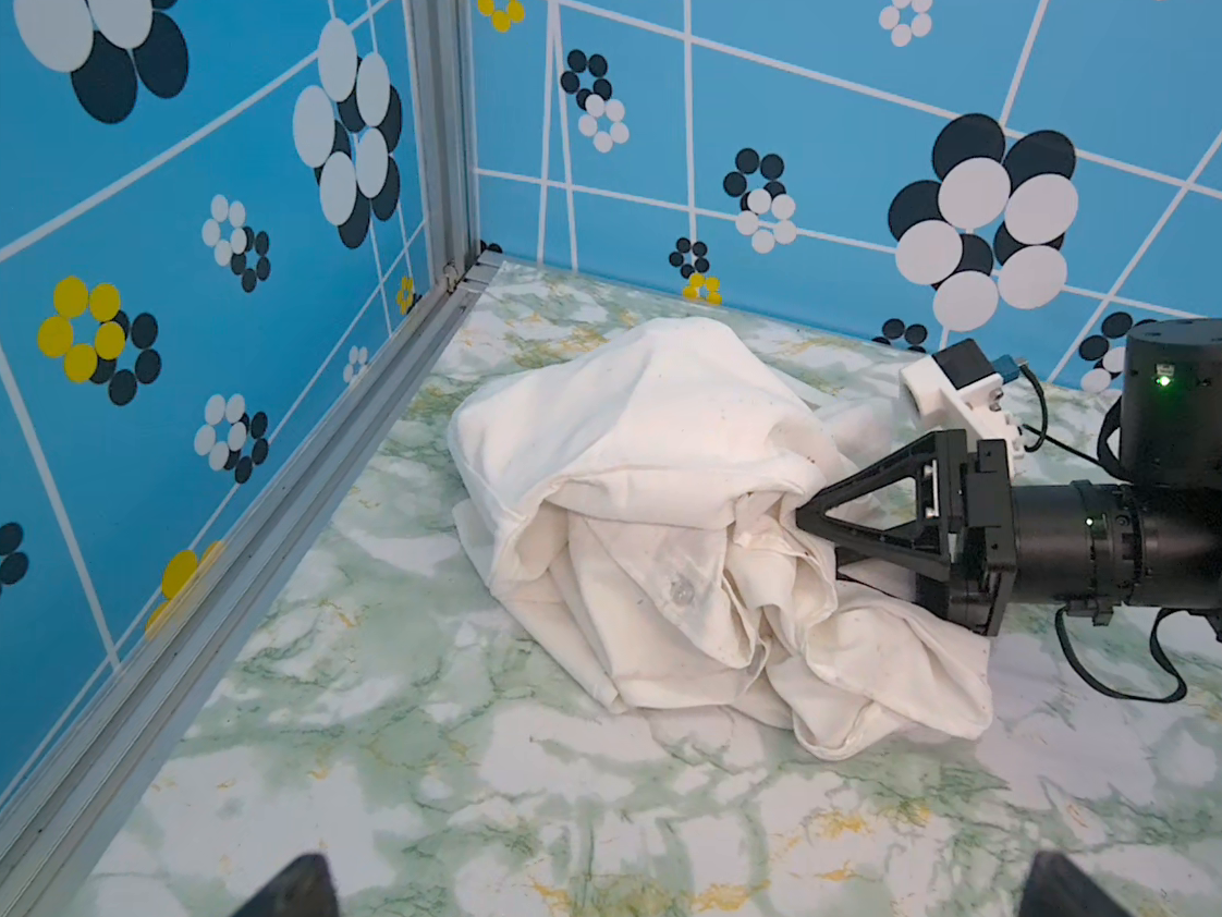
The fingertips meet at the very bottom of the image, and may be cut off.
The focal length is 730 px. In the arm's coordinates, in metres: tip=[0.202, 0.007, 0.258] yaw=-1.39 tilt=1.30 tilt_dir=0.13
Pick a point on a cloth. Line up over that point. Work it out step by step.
Cloth: pixel (639, 460)
Where the gripper would land: below the image
Error right in the image ≈ 0.012 m
Error up in the image ≈ 0.232 m
Image right, in the arm's axes = (cos(yaw), sin(yaw)) = (cos(-1.39), sin(-1.39)) = (0.180, -0.984)
Image up, in the arm's axes = (-sin(yaw), cos(yaw)) = (0.984, 0.180)
Move = error right · image right + error up · image up = 0.012 · (0.180, -0.984) + 0.232 · (0.984, 0.180) = (0.230, 0.030) m
Target = tip + move = (0.202, 0.007) + (0.230, 0.030) = (0.432, 0.037) m
Length of the move = √(0.230² + 0.030²) = 0.232 m
Lined up before moving (within 0.02 m)? 0.232 ≥ 0.02, so no
